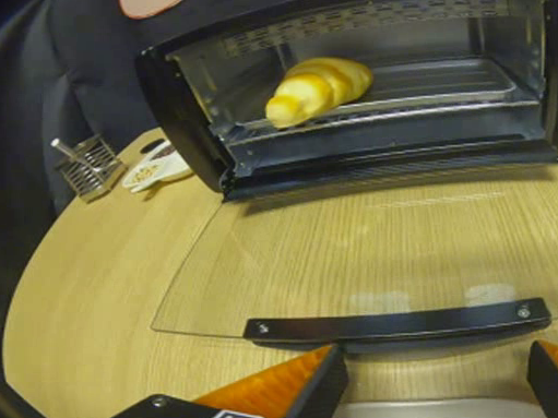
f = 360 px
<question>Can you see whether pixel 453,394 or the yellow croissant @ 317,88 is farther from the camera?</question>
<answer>the yellow croissant @ 317,88</answer>
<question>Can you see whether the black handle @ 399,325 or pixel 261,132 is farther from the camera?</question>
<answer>pixel 261,132</answer>
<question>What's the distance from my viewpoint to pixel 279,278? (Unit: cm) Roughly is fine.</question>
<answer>25cm</answer>
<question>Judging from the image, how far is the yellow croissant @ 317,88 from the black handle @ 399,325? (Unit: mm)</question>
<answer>194mm</answer>
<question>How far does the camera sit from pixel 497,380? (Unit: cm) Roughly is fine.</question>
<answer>13cm</answer>
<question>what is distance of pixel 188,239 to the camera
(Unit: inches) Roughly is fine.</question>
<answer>14in</answer>
